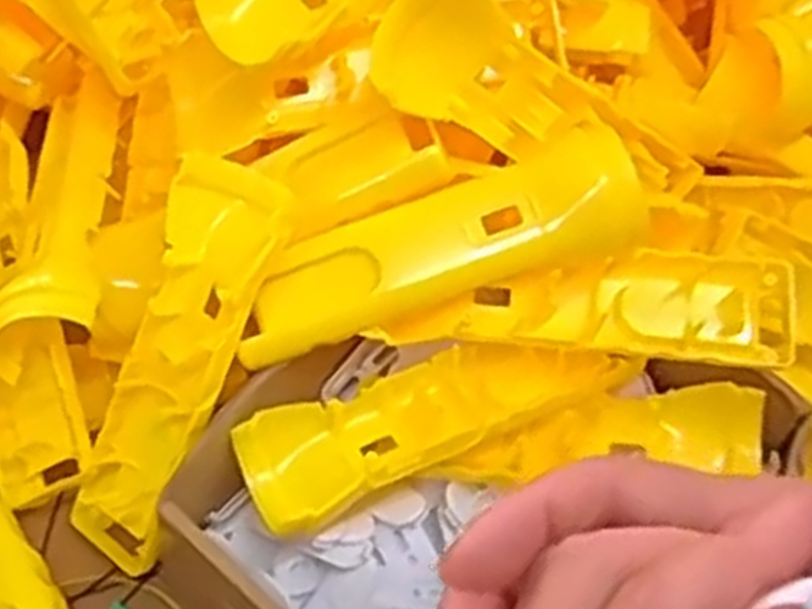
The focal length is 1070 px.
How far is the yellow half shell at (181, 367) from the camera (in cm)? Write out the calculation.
Endpoints: (253, 166), (98, 550)
Physical size ≈ 16.5 cm
Size in pixels = √((253 − 98)² + (550 − 166)²) = 414 px
Distance = focal length × physical size ÷ size in pixels = 1070 × 16.5 ÷ 414 = 42.6 cm
